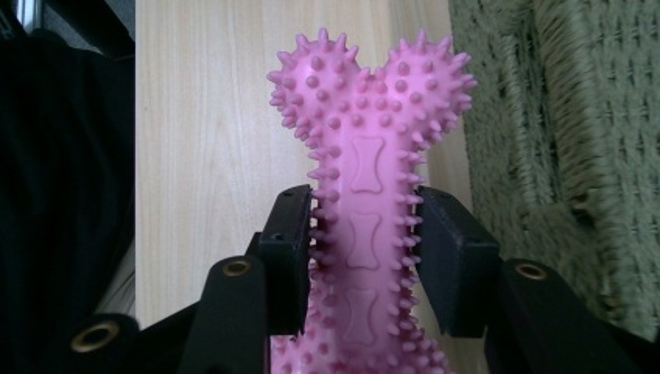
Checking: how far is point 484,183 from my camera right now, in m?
0.195 m.

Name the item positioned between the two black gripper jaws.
pink spiky bone-shaped toy

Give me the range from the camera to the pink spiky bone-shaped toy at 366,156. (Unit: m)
0.079 m.

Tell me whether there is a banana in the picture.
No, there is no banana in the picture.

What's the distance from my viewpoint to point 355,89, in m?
0.080 m.

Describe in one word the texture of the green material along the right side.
woven

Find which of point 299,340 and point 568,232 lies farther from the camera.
Point 568,232.

